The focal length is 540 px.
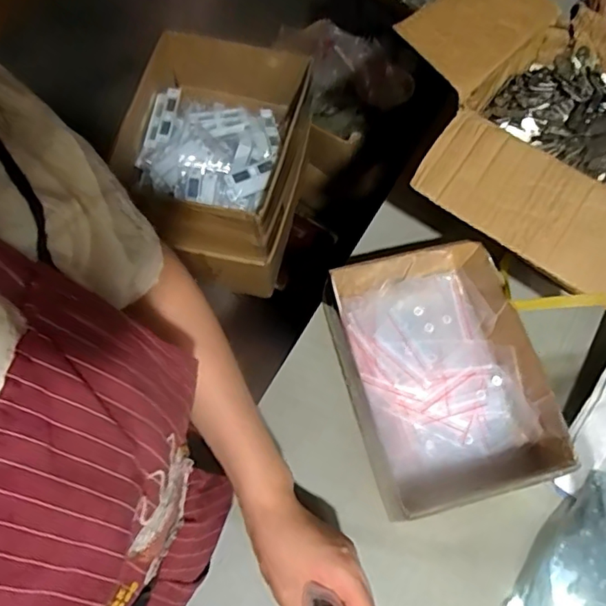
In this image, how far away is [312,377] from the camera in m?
0.608

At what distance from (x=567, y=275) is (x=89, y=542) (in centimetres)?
43.8

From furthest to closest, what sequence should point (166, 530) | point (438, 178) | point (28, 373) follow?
point (438, 178), point (166, 530), point (28, 373)

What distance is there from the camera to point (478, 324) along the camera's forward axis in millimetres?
605

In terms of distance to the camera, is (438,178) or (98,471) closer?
(98,471)

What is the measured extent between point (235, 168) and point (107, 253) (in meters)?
0.487

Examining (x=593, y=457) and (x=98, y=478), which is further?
(x=593, y=457)

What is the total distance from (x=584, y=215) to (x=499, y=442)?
240 millimetres

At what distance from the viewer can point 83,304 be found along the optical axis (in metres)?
0.280

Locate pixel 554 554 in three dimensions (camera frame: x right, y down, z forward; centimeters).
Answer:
(23.5, 23.4, 50.7)

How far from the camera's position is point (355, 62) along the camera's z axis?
1.111m

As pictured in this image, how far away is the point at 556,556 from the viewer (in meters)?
0.505

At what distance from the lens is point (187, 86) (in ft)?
3.046

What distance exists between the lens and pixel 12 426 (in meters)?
0.231

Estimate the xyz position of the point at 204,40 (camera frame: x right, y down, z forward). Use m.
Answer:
(-0.150, -0.398, 0.824)

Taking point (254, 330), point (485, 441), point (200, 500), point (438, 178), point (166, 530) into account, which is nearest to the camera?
point (166, 530)

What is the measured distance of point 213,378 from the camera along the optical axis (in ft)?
1.502

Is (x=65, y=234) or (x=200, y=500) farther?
(x=200, y=500)

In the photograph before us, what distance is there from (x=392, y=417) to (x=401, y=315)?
113 millimetres

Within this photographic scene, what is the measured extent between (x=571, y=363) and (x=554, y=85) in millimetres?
325

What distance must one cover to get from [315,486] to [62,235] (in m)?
0.378

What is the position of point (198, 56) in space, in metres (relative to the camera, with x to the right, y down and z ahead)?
(-0.165, -0.388, 0.856)

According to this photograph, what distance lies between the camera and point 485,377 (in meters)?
0.579
